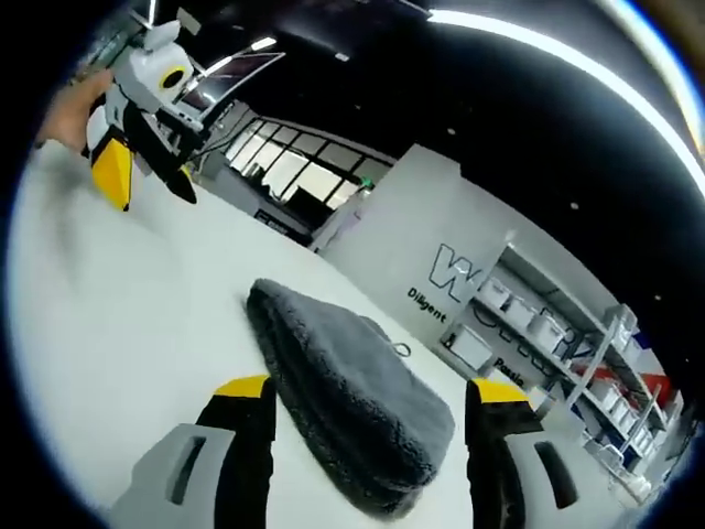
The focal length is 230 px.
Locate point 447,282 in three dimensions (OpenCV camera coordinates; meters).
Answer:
(0.962, 0.104, 2.581)

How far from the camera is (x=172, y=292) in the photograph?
8.05 inches

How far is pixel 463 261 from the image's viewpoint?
258.8cm

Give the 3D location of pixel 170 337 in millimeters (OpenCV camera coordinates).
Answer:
(-171, 56, 146)

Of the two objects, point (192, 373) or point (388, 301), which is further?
point (388, 301)

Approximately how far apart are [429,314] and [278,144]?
4.462 metres

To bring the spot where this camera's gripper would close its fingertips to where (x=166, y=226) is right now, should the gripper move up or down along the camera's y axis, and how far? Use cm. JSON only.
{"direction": "up", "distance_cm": 14.9}

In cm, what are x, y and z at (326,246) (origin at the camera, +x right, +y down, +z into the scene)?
(-47.2, -34.1, 287.0)

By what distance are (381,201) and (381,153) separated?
1.110 m

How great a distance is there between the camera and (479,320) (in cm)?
223.7

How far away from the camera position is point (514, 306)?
1843 millimetres

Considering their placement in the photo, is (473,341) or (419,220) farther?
(419,220)

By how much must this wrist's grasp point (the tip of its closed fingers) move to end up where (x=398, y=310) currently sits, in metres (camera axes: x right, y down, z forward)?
(0.377, 0.366, 2.523)

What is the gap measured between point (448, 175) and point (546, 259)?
1702 mm

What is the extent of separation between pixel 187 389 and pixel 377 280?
265.2 centimetres

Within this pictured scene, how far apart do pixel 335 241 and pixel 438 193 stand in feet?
4.813

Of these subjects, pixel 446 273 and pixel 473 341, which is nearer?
pixel 473 341

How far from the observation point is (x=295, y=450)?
5.15 inches

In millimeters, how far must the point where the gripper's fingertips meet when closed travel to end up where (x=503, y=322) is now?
2226

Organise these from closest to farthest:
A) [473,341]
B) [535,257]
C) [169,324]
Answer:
[169,324] → [473,341] → [535,257]

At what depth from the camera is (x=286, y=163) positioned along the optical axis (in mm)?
4092

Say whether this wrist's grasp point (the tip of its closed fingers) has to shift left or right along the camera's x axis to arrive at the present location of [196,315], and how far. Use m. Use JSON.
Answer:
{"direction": "left", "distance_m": 0.199}

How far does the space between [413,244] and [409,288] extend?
0.534 meters

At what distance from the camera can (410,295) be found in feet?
8.710

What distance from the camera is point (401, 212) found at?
282.7cm

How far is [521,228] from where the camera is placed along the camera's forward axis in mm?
2483

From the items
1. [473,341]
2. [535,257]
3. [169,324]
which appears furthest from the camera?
[535,257]
